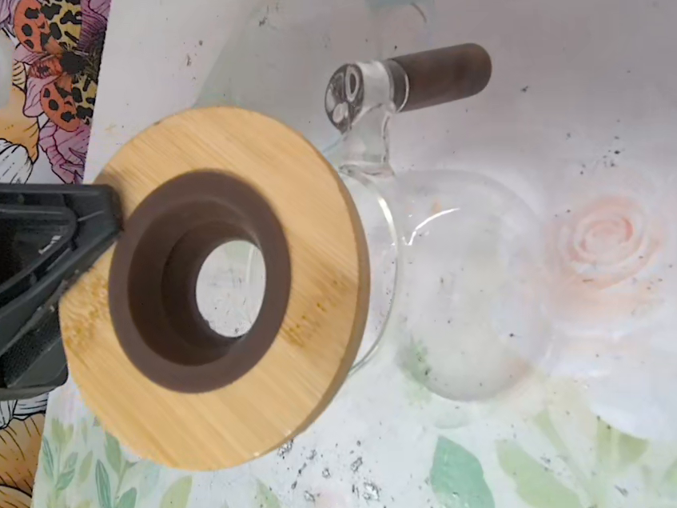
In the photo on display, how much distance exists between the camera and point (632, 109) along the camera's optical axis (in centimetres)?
23.7

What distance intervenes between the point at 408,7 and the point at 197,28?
22.8 centimetres

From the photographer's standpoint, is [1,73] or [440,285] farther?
[440,285]

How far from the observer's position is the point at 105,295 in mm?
164

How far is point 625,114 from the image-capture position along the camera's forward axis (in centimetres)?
23.8

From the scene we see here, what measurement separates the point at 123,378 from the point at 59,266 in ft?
0.125

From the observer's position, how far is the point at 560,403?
0.239 metres

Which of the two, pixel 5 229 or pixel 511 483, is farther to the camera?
pixel 511 483

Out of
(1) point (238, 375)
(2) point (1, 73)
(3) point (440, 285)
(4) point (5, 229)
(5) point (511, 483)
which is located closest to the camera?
(1) point (238, 375)

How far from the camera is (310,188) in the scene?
0.486 ft

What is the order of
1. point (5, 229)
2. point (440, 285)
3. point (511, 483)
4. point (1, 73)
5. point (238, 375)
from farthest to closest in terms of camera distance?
point (440, 285), point (511, 483), point (1, 73), point (5, 229), point (238, 375)

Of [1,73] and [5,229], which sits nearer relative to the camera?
[5,229]

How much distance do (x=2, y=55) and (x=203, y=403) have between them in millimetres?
166

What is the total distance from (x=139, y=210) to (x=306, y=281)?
0.059m

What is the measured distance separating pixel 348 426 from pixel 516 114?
184 millimetres

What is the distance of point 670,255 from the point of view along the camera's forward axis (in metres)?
0.220

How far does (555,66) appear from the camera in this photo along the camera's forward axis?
261 millimetres

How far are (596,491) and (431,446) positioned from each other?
0.079 metres

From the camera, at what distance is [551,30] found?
10.40 inches

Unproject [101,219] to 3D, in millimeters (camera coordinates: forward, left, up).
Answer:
(163, 74, 10)

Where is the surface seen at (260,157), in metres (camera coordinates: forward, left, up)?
(0.154, 0.023, 0.025)

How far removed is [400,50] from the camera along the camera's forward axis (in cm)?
32.4

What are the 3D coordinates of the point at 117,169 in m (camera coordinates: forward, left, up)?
(0.168, 0.071, 0.025)
